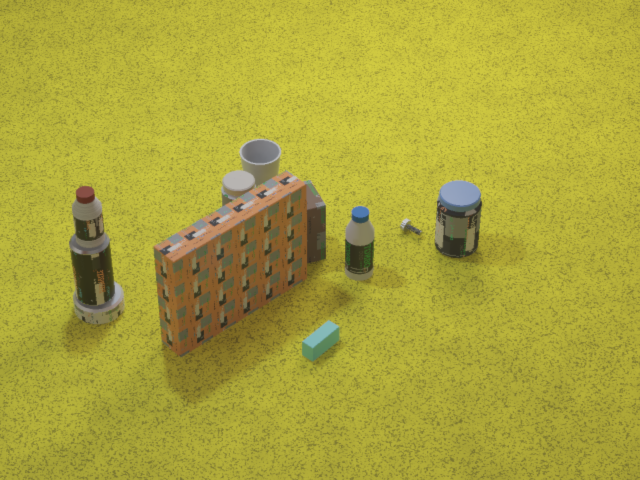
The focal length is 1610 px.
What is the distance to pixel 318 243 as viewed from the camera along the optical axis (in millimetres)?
2802

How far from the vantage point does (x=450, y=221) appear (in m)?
2.777

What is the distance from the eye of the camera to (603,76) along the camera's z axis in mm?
3250

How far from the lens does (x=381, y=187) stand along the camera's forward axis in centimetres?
298.3

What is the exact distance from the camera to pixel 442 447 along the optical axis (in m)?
2.503

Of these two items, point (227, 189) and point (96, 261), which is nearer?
point (96, 261)

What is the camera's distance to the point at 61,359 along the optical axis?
2.646 meters

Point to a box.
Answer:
(231, 262)

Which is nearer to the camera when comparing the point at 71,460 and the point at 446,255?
the point at 71,460

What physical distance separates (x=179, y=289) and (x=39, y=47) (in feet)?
3.189

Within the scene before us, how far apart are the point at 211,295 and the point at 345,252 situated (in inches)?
10.88

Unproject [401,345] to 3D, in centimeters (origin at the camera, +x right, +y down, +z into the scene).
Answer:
(13.5, 17.5, 267.2)

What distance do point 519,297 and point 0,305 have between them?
887 millimetres

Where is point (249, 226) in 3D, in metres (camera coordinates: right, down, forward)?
(-0.114, -0.022, 2.602)

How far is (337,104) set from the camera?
317.7cm

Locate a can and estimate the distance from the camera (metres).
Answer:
(92, 272), 2.637 metres

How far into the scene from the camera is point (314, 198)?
2764 mm

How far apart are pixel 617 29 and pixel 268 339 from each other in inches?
45.88

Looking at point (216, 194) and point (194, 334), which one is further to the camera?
point (216, 194)
